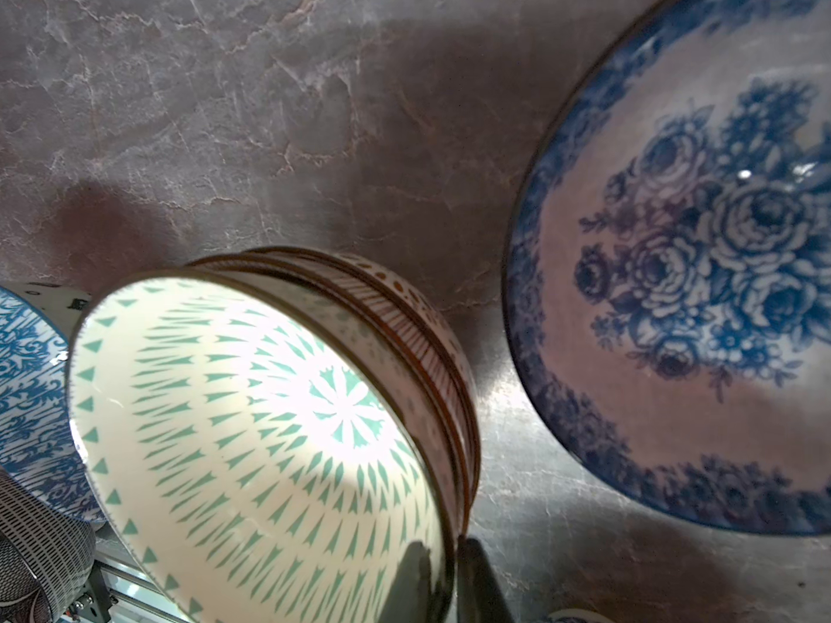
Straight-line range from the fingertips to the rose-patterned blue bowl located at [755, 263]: 12 centimetres.
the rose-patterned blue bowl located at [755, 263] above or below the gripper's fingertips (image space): Above.
